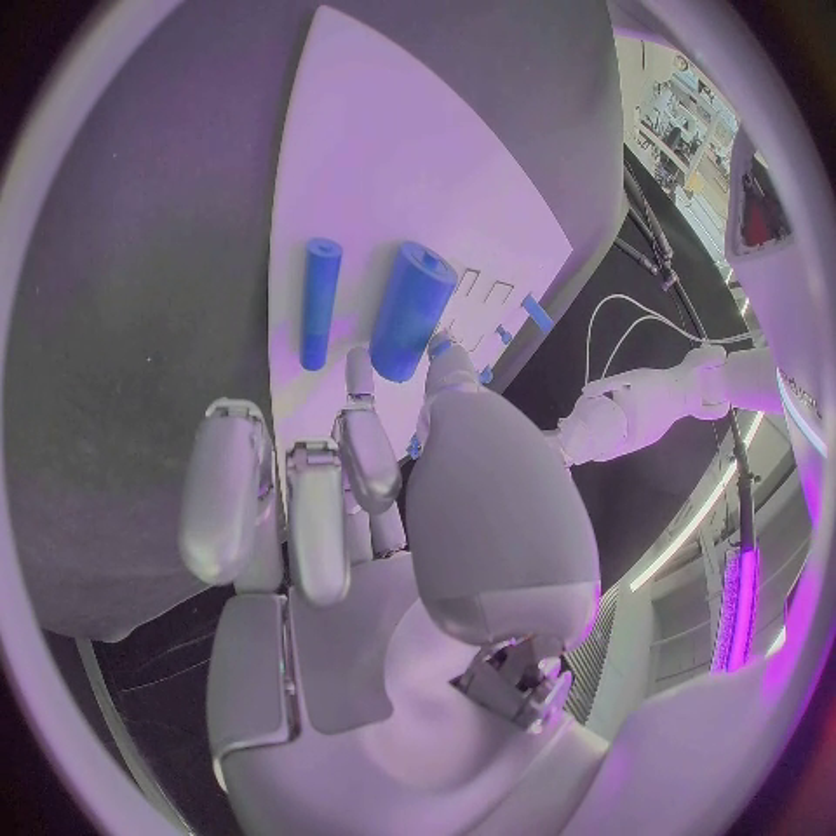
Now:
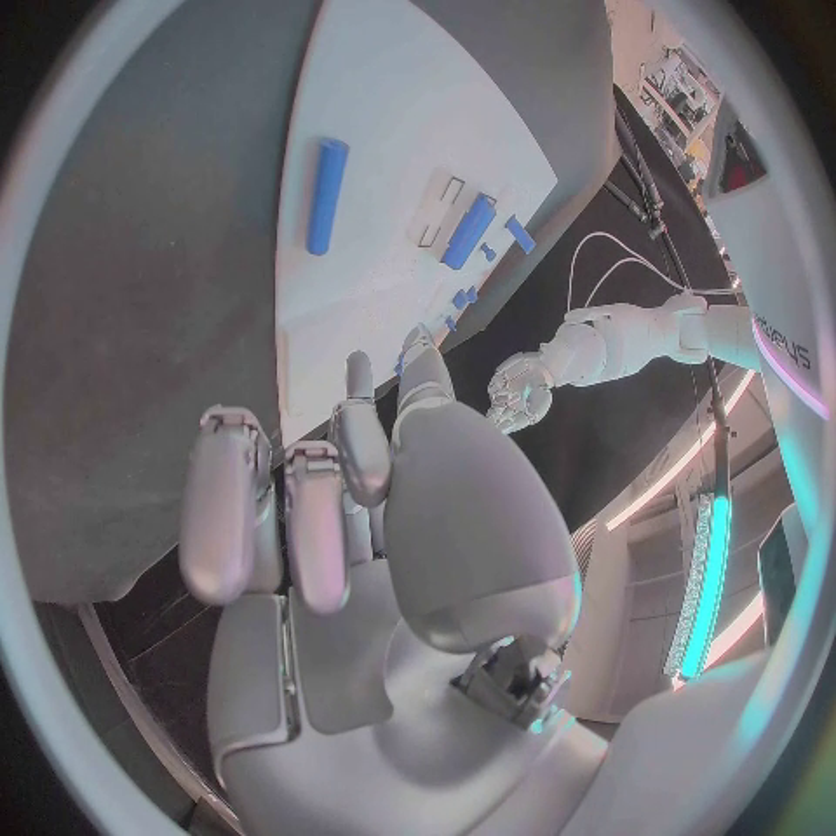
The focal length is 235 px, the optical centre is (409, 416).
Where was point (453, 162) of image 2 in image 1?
[467, 251]
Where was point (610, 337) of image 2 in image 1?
[630, 407]
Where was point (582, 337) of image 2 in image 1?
[601, 410]
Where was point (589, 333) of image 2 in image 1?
[608, 406]
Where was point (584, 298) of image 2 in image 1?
[601, 367]
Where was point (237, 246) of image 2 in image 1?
[224, 359]
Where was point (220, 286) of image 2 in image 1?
[209, 399]
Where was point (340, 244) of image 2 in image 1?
[342, 351]
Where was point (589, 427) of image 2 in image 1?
[609, 493]
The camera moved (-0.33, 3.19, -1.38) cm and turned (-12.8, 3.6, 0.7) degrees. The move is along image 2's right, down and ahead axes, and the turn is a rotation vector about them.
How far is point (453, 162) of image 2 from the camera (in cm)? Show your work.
In image 1: (467, 251)
Lens distortion: too large to triangulate
Estimated depth ~ 13.5 cm
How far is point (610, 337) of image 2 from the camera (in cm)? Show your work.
In image 1: (630, 407)
Lens distortion: too large to triangulate
Estimated depth ~ 30.1 cm
